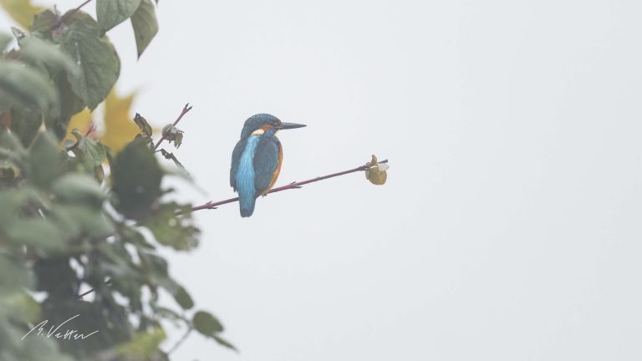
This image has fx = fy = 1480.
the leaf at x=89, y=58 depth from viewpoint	5.6 ft
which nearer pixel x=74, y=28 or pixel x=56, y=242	pixel x=56, y=242
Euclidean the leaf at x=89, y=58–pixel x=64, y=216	1.8 ft
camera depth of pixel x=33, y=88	3.9 ft
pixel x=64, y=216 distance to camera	3.9 ft
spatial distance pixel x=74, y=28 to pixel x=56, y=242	1.9 ft
